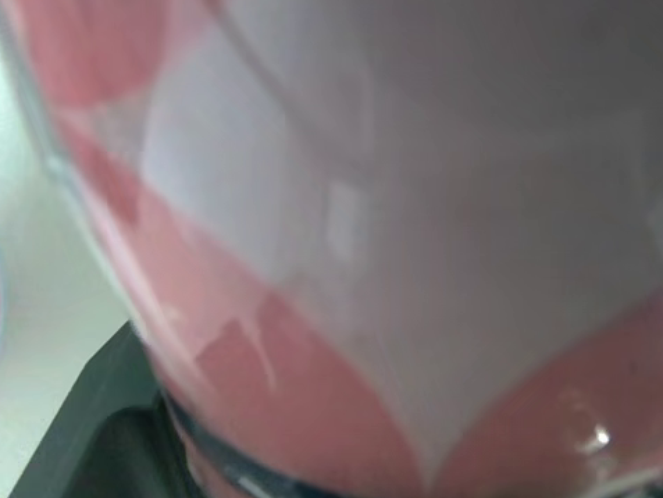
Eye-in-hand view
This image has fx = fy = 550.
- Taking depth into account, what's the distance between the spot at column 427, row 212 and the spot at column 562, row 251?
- Approx. 0.016 meters.
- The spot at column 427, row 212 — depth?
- Approx. 0.059 meters.
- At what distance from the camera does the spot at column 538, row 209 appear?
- Approx. 0.060 meters.
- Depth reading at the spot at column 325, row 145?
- Approx. 0.061 meters.
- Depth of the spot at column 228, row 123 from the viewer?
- Approx. 0.066 meters.
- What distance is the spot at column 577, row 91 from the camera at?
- Approx. 0.060 meters.
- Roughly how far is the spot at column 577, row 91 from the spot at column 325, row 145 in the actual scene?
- Approx. 0.030 meters.
